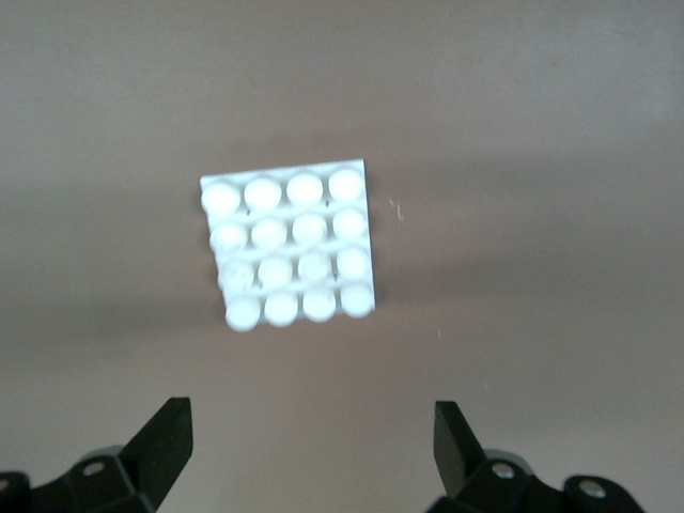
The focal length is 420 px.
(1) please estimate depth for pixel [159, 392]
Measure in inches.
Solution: 14.9 in
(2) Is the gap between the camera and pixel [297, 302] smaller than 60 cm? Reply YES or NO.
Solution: YES
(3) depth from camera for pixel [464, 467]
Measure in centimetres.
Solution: 11.3 cm
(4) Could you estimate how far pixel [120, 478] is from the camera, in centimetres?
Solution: 10.4 cm
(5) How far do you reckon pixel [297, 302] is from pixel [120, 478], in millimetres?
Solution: 254 mm
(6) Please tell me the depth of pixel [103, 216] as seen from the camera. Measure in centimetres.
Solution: 32.4 cm
